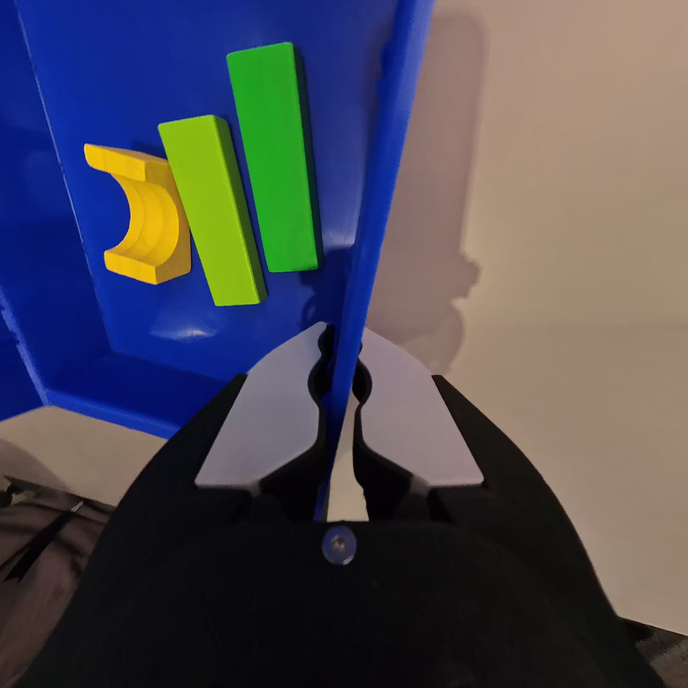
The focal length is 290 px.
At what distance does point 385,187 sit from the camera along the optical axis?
0.07 metres

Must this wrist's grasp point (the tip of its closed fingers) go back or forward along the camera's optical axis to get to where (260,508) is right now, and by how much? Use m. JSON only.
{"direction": "back", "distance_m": 0.086}

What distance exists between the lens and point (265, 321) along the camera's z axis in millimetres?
188

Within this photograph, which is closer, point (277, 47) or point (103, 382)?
point (277, 47)

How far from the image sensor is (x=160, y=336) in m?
0.21

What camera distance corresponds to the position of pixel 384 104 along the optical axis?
66mm

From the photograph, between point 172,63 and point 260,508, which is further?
point 172,63

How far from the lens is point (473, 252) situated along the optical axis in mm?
152

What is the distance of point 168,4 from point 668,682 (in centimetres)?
292.1

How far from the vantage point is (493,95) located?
123 millimetres

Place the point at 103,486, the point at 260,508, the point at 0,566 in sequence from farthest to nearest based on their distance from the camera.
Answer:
the point at 0,566
the point at 103,486
the point at 260,508

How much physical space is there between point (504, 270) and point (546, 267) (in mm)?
19

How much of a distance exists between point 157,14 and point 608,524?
16.19 inches

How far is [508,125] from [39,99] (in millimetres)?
239

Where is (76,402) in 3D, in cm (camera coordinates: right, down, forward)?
(-18.0, 4.0, 19.4)

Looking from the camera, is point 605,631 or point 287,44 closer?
point 605,631

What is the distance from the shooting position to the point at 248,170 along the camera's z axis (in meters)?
0.13

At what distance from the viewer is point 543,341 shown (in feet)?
0.54

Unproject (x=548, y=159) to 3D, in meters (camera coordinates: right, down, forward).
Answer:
(0.091, -0.082, 0.129)

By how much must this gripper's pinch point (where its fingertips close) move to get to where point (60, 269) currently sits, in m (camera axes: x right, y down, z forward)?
(-0.179, -0.041, 0.039)

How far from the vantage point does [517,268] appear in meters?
0.15

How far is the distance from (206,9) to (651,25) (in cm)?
17.5

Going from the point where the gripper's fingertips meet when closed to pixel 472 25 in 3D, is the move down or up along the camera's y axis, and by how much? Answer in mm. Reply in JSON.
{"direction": "up", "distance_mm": 120}

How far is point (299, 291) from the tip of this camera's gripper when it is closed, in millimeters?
45

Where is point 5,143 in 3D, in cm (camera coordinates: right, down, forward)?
(-17.3, -10.3, 14.8)

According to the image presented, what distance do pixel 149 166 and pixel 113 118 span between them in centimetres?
5.1

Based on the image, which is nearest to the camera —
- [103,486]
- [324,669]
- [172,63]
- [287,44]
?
[324,669]
